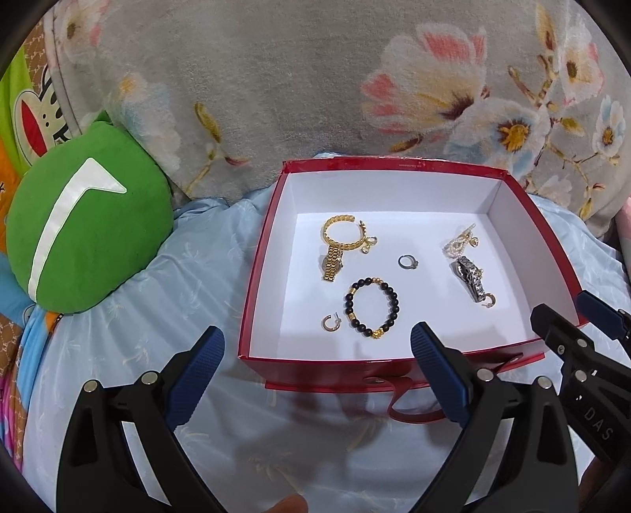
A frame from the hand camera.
Of point (x=435, y=156) and point (x=447, y=276), the camera is farther from point (x=435, y=156).
The distance from the camera to point (x=460, y=256) comes out to 11.0 inches.
Of point (x=262, y=271) and point (x=143, y=149), the shallower in depth is point (x=262, y=271).
